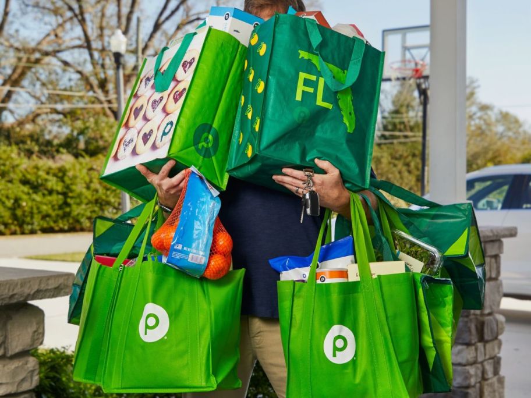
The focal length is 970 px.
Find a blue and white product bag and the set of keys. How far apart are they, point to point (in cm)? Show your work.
Blue and white product bag: pixel (194, 226), depth ~ 221.2 cm
Set of keys: pixel (310, 196), depth ~ 221.3 cm
Difference in the image plane ~ 27.1 cm
Depth difference = 221.3 - 221.2 = 0.1 cm
Distance = sqrt(difference in the image plane**2 + depth difference**2) = sqrt(27.1**2 + 0.1**2) = 27.1 cm
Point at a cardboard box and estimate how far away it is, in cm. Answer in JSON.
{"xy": [233, 22], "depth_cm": 236.0}
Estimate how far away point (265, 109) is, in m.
2.189
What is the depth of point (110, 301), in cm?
230.3
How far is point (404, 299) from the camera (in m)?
2.164
